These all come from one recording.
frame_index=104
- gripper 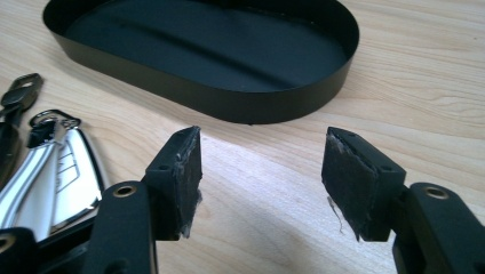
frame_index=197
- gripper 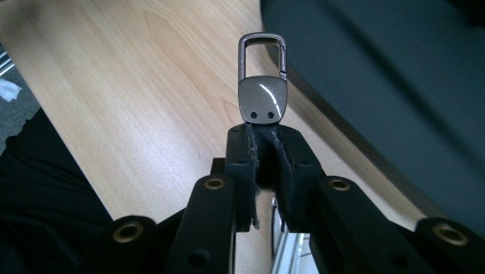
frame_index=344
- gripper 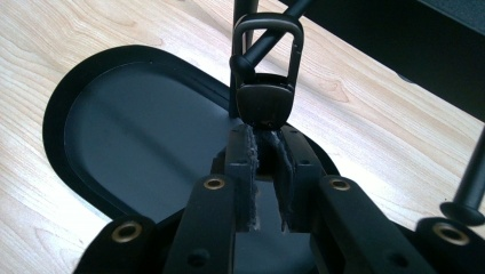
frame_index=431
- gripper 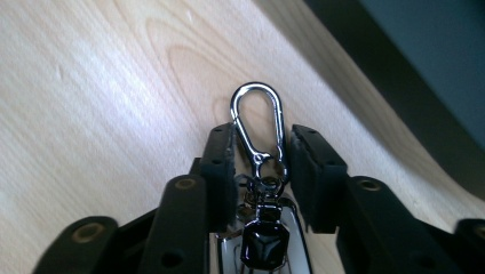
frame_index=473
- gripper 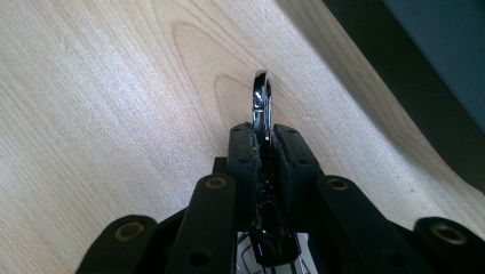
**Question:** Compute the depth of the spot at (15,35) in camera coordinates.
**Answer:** around 4.3 inches

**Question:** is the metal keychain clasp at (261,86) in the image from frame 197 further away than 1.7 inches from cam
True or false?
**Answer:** true

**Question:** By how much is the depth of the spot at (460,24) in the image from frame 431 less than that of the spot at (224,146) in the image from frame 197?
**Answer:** 4.2 inches

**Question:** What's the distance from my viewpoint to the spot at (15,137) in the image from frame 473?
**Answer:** around 4.4 inches

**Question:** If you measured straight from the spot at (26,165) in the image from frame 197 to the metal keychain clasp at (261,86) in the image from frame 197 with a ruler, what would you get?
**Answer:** around 14.2 inches

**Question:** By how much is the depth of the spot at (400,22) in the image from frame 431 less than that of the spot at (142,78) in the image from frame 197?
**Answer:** 5.1 inches

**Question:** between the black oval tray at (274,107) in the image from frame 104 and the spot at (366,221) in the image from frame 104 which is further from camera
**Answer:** the black oval tray at (274,107) in the image from frame 104

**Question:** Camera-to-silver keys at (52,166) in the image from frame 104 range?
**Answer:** around 5.2 inches

